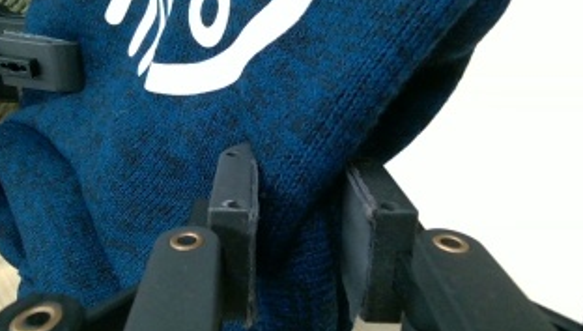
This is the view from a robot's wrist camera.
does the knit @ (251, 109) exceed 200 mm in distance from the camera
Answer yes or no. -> no
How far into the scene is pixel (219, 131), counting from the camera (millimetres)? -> I'd say 101 mm.
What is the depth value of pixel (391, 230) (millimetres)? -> It's about 73 mm away.
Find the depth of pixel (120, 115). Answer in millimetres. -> Roughly 150 mm.
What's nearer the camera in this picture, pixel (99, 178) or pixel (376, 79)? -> Pixel (376, 79).
